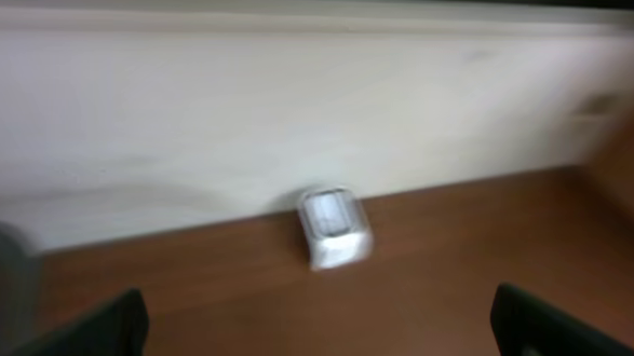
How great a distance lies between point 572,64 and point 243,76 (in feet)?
2.059

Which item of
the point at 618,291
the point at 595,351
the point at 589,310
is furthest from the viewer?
the point at 618,291

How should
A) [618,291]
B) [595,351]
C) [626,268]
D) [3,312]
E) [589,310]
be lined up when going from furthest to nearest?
[626,268]
[618,291]
[589,310]
[3,312]
[595,351]

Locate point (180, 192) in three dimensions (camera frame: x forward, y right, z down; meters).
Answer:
(0.575, -0.222, 0.024)

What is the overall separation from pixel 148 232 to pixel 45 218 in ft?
0.487

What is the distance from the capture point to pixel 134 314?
0.090 metres

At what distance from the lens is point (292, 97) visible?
1.673 ft

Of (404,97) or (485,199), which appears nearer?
(404,97)

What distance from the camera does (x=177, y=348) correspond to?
496 millimetres

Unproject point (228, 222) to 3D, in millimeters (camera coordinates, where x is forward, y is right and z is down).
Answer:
(665, -167, 85)

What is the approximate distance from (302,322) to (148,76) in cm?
41.4

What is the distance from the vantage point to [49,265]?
1.815ft

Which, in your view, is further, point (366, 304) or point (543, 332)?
point (366, 304)

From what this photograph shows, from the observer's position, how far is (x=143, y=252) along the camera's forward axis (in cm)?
59.5

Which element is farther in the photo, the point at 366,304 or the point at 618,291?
the point at 618,291

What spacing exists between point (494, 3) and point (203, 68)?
1.552 ft

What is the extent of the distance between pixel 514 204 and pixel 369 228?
1.277ft

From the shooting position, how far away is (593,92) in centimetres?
75.6

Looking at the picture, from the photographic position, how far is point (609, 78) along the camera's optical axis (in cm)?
73.4

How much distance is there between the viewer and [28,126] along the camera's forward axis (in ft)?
1.376

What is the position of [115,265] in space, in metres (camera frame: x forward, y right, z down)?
(0.570, -0.328, 0.143)

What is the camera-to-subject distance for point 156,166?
521mm

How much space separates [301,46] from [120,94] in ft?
0.758
